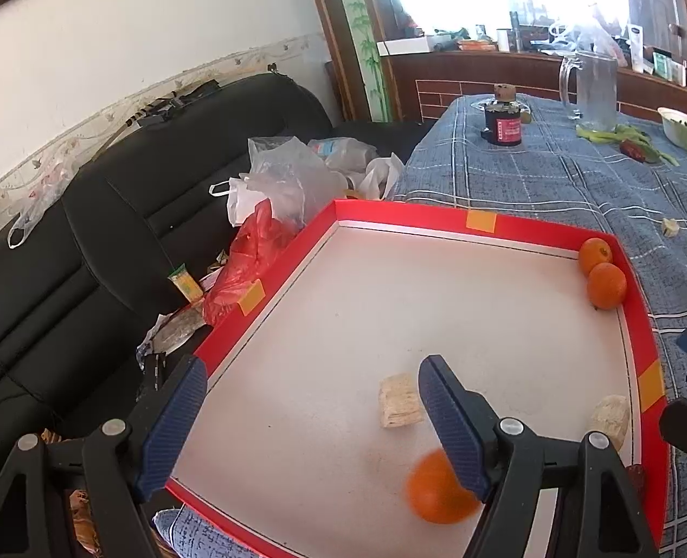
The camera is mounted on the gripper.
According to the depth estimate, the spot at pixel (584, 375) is 15.5 cm from the camera.
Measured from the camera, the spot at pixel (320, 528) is 11.9 cm away.
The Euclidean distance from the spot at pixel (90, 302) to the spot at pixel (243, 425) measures 77.5 cm.
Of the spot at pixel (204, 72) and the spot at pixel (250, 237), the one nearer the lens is the spot at pixel (250, 237).
